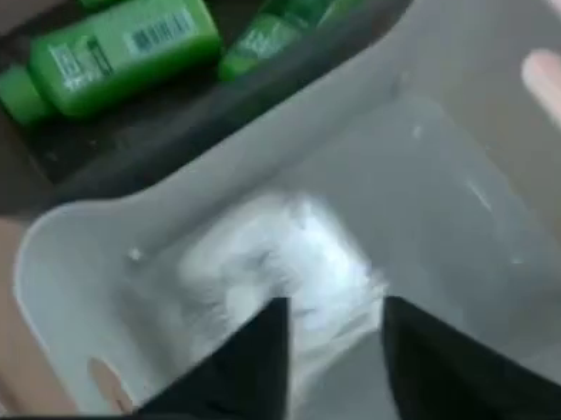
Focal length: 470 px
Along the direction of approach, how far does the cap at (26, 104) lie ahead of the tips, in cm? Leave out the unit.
11.3
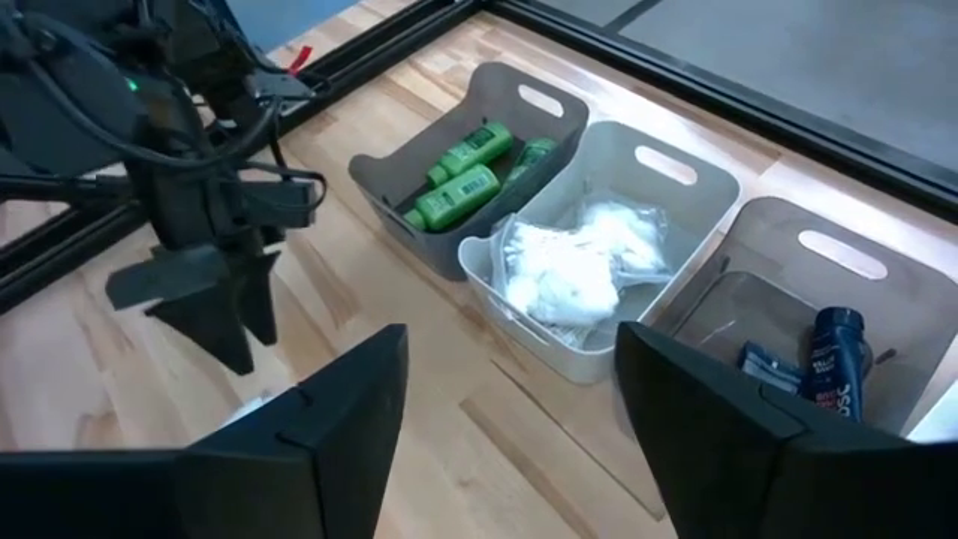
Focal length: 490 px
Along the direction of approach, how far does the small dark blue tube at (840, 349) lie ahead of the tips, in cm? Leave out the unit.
19.8
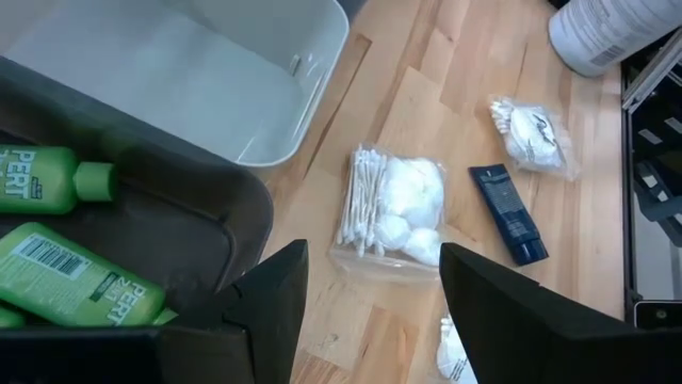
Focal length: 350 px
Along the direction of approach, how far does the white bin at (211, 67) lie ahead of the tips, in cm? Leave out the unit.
18.7
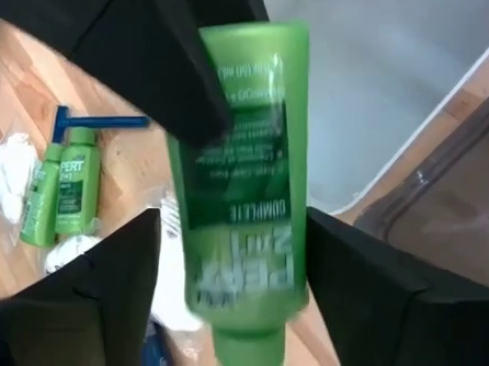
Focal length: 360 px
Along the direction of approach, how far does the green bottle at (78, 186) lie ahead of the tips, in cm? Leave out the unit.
19.4
